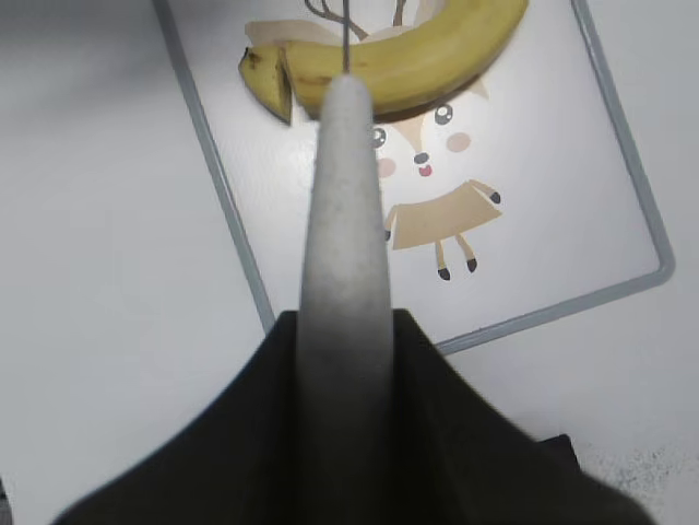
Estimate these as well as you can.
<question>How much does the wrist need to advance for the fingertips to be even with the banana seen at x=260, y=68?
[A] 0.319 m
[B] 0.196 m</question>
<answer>[B]</answer>
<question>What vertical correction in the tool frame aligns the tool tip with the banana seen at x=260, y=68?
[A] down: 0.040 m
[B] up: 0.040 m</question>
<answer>[B]</answer>
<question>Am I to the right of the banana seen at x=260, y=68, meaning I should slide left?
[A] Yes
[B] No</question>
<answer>[A]</answer>
